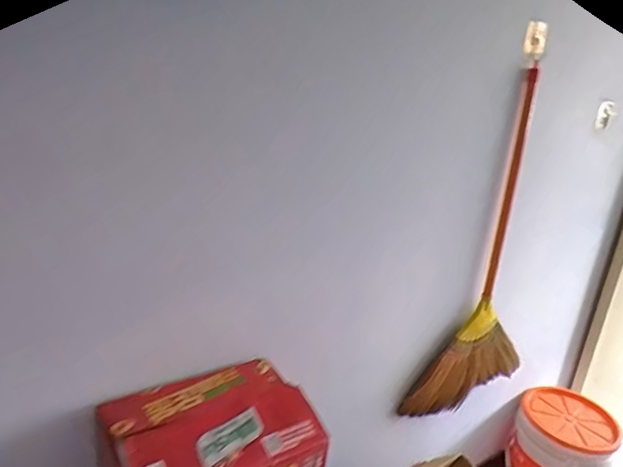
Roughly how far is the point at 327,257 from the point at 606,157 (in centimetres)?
101.3

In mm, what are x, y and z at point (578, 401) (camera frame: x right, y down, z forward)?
(914, 576, 1671)

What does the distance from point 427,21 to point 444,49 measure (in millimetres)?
80

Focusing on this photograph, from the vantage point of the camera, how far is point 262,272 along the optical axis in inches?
37.48

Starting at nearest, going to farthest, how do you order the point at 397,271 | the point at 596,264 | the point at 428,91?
the point at 428,91 < the point at 397,271 < the point at 596,264

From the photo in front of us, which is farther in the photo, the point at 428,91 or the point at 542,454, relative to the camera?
the point at 542,454

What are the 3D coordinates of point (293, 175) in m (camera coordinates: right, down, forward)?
(-0.031, -0.102, 0.855)

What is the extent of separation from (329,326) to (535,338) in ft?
2.805

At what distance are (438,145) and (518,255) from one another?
62.0 centimetres

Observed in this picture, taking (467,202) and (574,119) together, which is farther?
(574,119)

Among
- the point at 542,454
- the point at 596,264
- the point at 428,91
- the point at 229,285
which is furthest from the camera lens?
the point at 596,264

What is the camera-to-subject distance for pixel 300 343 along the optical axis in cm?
111.6

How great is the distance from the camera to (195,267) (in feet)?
2.622

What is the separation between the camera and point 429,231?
1.186 metres

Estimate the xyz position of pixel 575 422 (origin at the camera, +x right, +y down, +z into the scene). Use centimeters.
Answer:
(85.3, 61.1, 157.8)

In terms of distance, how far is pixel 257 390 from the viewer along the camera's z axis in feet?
2.695

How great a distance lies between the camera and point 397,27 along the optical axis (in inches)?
34.18

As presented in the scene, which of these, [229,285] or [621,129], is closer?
[229,285]

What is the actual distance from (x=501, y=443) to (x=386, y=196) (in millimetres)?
1165

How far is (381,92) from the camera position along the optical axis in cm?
92.3

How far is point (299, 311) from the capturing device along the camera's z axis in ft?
3.548

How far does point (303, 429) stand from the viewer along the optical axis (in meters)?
0.768

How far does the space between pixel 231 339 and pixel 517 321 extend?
1.031m
